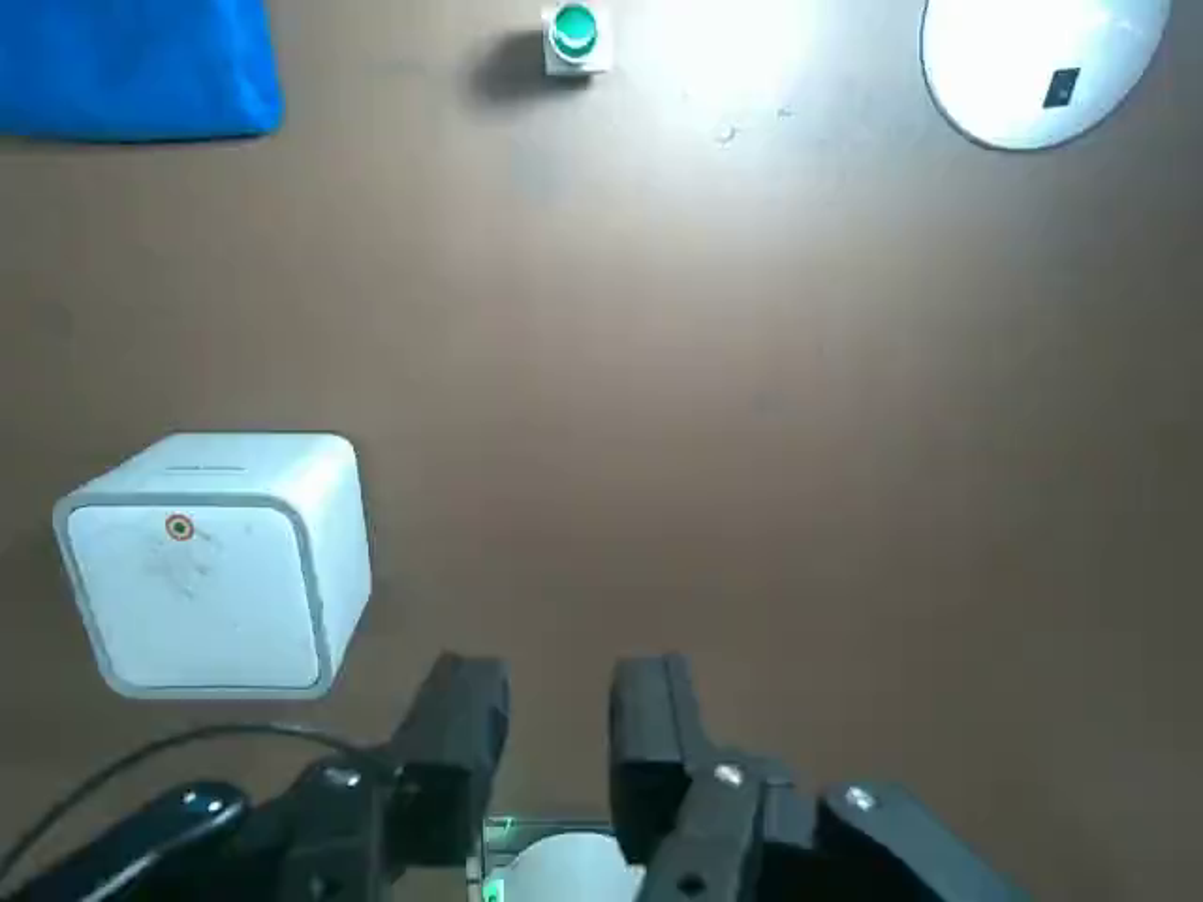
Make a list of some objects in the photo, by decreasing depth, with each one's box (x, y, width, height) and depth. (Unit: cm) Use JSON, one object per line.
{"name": "white round object", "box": [921, 0, 250, 150], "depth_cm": 43.6}
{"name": "white cube box", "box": [53, 432, 317, 267], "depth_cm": 43.5}
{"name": "blue cloth", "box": [0, 0, 282, 141], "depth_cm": 40.7}
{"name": "white cube box", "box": [541, 4, 74, 75], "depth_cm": 38.4}
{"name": "green push button", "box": [551, 4, 47, 58], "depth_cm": 36.8}

